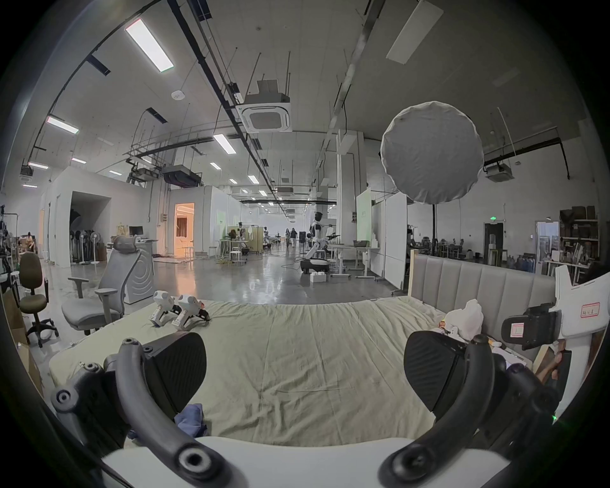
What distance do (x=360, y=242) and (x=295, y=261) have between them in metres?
2.71

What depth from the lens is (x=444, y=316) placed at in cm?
82.1

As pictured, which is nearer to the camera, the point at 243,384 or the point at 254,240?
the point at 243,384

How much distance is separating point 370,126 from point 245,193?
598.0cm

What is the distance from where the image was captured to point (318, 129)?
5.93 m

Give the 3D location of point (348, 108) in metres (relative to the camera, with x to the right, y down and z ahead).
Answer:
(1.356, -4.322, 4.554)

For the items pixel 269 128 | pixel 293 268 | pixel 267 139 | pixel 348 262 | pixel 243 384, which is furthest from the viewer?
pixel 267 139

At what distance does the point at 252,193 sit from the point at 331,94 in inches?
212.40

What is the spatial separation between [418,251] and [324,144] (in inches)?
236.55

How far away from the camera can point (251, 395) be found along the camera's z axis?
0.40 metres

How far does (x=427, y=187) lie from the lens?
1.18 m

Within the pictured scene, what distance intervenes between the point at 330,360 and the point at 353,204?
6061 millimetres

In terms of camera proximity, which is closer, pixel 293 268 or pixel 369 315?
pixel 369 315

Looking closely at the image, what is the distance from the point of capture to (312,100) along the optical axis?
14.499ft

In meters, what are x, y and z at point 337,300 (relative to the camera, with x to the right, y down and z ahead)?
(0.488, 0.870, 2.667)

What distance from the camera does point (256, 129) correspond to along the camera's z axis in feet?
10.72

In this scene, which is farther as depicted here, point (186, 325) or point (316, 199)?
point (316, 199)

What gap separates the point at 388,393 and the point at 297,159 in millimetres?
8671

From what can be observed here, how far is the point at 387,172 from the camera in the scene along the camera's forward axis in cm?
126.9

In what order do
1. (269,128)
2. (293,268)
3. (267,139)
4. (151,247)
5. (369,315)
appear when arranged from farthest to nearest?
1. (267,139)
2. (293,268)
3. (269,128)
4. (151,247)
5. (369,315)

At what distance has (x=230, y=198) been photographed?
7588mm

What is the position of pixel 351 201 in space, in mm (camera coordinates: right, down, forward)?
(1631, -1531, 6151)

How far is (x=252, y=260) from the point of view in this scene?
630.5 centimetres
